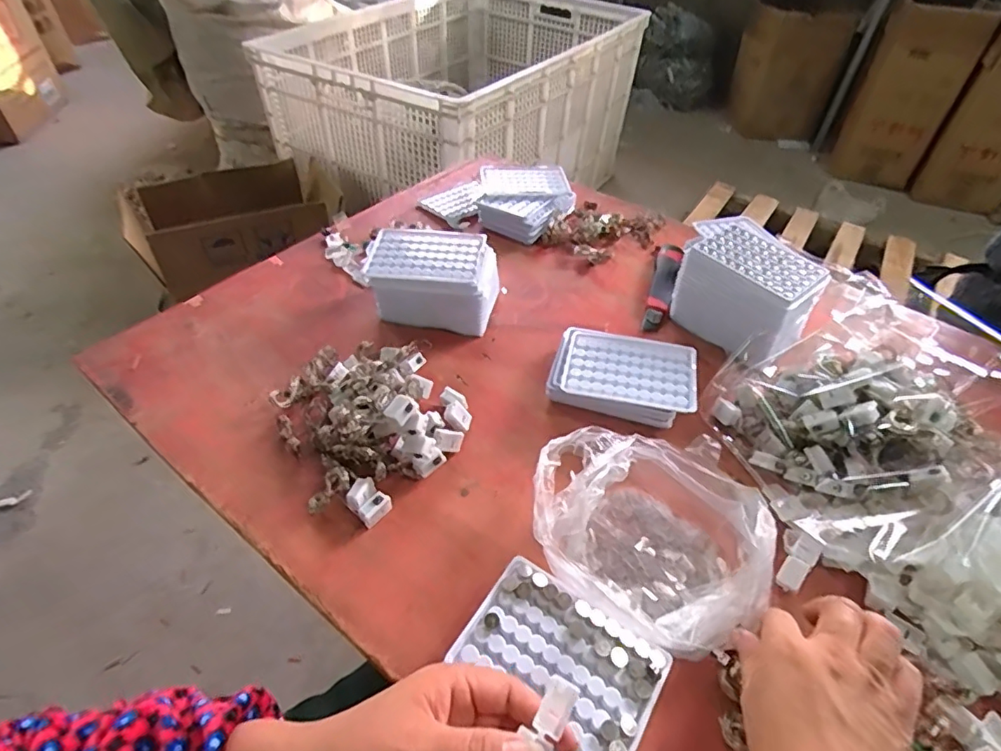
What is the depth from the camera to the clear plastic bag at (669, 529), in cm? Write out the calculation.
Opposite edges: (534, 474), (768, 604)
Real span across the view ≈ 21.5 cm
Span in the image = √((768 − 534)² + (604 − 474)²) = 268 px
Focal length ≈ 540 px
Distance = focal length × real span / span in the image = 540 × 21.5 / 268 = 43.3 cm
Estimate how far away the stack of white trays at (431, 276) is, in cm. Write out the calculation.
Opposite edges: (365, 278), (499, 278)
Real span across the view ≈ 16.0 cm
Span in the image = 499 − 365 = 134 px
Distance = focal length × real span / span in the image = 540 × 16.0 / 134 = 64.5 cm
